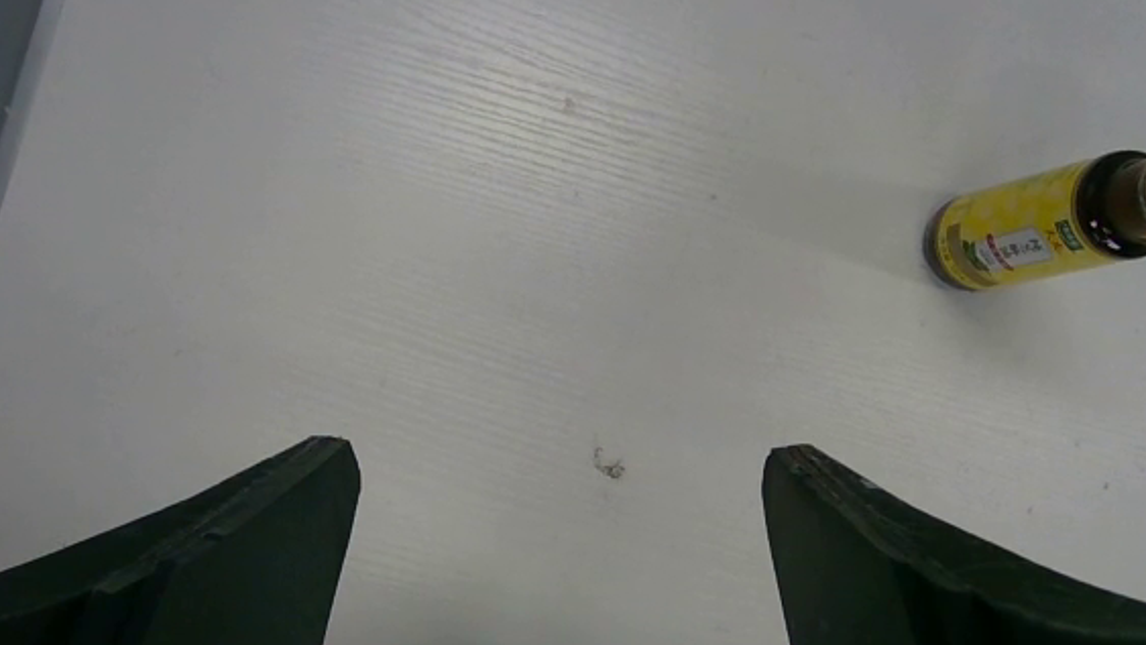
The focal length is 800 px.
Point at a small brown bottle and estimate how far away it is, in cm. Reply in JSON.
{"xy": [1108, 210], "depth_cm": 25.1}
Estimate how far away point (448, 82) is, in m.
0.34
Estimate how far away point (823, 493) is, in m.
0.12
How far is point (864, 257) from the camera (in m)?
0.36
